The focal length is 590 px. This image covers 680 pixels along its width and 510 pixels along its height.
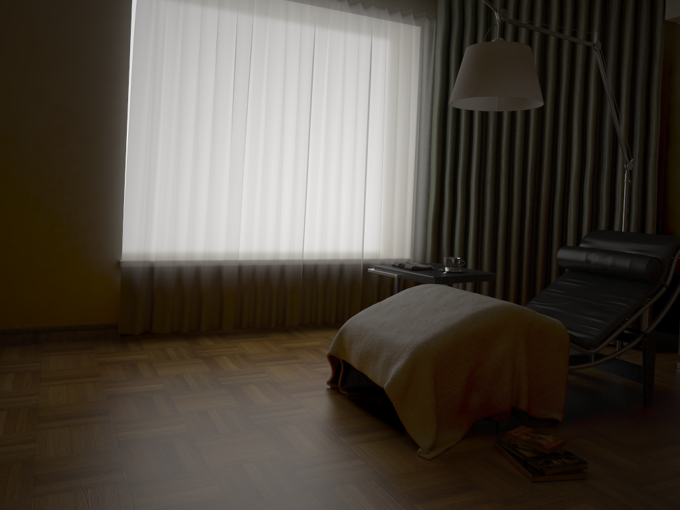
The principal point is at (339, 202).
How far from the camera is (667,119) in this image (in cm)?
403

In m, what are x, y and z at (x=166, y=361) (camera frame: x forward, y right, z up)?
(3.14, -0.93, -0.85)

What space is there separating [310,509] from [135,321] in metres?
2.11

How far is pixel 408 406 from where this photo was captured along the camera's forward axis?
2209 millimetres

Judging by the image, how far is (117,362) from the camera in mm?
3094

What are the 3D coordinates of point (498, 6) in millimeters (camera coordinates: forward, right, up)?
(4168, 1126, 1388)

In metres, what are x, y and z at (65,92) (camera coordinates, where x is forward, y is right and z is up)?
(3.41, -1.59, 0.64)

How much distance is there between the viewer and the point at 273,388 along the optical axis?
110 inches

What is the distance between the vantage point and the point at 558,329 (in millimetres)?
2533

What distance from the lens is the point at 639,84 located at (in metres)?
3.90

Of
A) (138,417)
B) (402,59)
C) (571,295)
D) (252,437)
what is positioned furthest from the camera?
(402,59)

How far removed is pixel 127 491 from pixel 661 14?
406 centimetres

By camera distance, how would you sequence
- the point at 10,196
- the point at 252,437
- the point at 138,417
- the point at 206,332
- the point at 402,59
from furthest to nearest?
the point at 402,59 → the point at 206,332 → the point at 10,196 → the point at 138,417 → the point at 252,437

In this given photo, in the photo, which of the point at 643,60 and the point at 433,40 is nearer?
the point at 643,60

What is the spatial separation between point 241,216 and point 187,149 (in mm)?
550

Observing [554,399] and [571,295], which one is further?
[571,295]

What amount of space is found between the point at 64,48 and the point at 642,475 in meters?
3.50

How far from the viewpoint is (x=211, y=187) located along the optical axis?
12.1 feet

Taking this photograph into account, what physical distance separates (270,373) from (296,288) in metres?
1.00

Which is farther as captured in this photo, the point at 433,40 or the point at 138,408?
the point at 433,40

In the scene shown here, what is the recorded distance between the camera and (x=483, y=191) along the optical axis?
4245 millimetres

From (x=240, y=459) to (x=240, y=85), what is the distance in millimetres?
2392

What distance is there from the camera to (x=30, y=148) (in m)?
3.33
